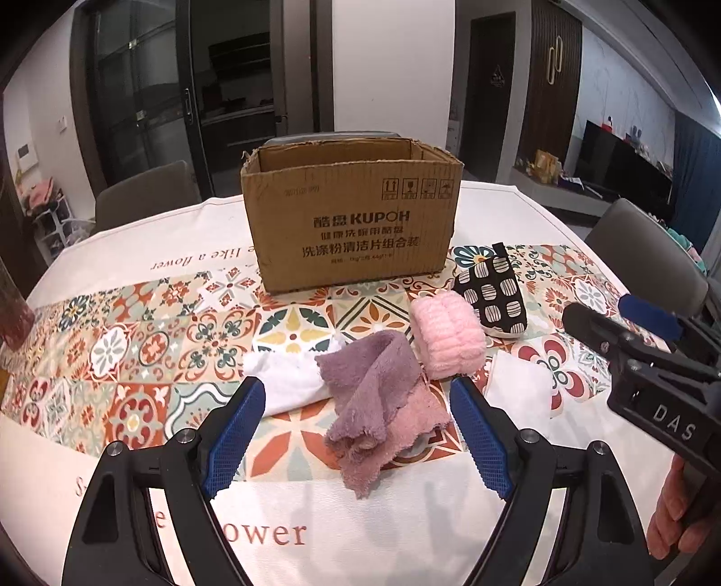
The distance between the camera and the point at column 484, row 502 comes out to seven inches.
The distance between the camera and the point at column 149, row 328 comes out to twelve inches.
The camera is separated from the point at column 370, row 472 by seven inches.
